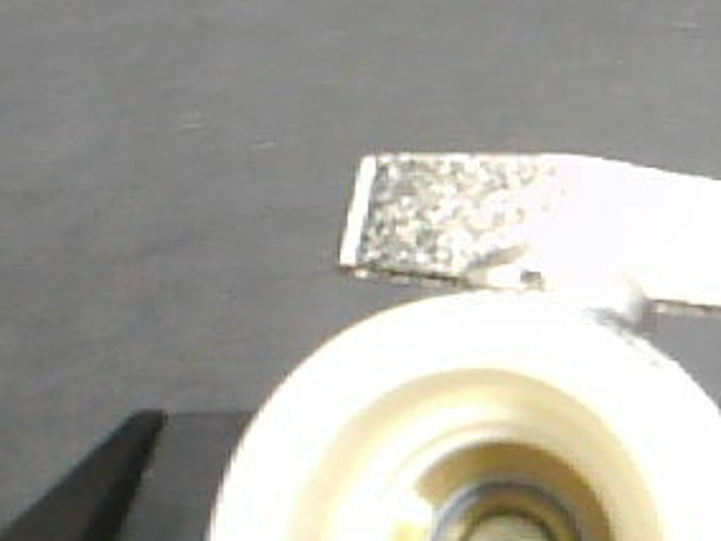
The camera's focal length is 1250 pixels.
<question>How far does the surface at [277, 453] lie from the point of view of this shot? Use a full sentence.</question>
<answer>From where the picture was taken, the surface at [277, 453] is about 0.104m away.</answer>
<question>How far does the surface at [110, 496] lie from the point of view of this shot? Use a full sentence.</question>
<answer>From where the picture was taken, the surface at [110, 496] is about 0.110m away.</answer>
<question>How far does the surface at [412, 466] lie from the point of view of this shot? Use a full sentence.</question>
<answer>From where the picture was taken, the surface at [412, 466] is about 0.111m away.</answer>
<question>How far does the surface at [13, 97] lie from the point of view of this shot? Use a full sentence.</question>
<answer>From where the picture was taken, the surface at [13, 97] is about 0.576m away.</answer>
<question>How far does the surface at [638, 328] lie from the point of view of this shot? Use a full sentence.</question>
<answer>From where the picture was taken, the surface at [638, 328] is about 0.165m away.</answer>
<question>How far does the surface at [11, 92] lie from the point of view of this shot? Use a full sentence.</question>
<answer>From where the picture was taken, the surface at [11, 92] is about 0.578m away.</answer>
